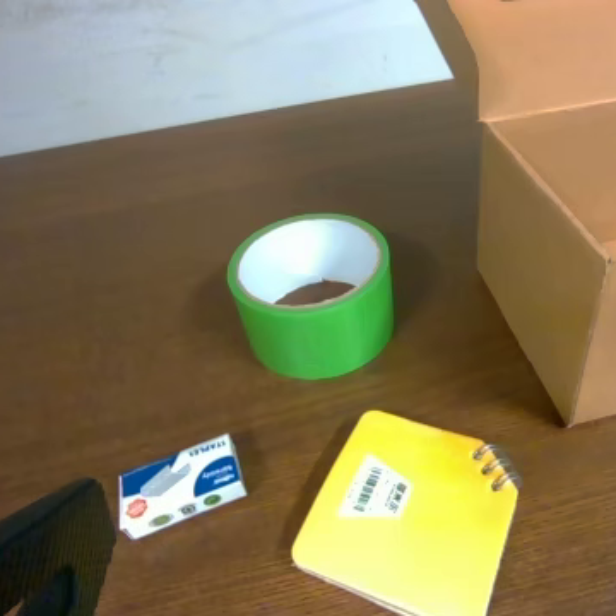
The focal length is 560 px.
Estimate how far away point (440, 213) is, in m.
0.417
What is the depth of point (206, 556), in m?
0.238
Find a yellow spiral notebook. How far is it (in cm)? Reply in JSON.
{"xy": [404, 533], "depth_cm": 22.4}
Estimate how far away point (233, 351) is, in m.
0.328
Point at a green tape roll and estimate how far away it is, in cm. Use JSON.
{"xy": [320, 339], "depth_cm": 28.5}
